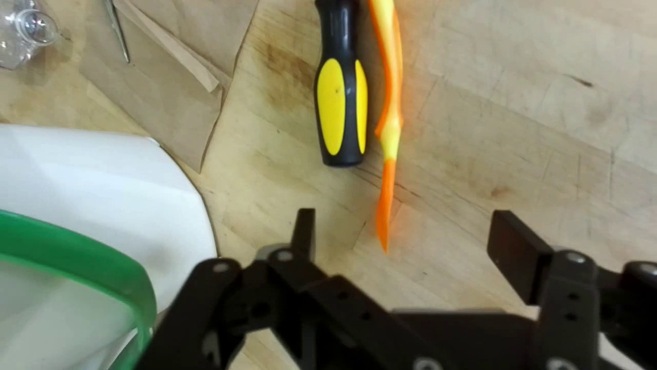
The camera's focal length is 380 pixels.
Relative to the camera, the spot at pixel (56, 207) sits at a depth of 207 millimetres.
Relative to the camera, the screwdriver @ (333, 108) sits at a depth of 204 millimetres.
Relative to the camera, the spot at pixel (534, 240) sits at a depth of 131 millimetres.
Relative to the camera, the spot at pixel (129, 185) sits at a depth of 248 millimetres.
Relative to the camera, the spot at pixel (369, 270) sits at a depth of 243 millimetres.
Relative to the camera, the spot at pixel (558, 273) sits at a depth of 107 millimetres.
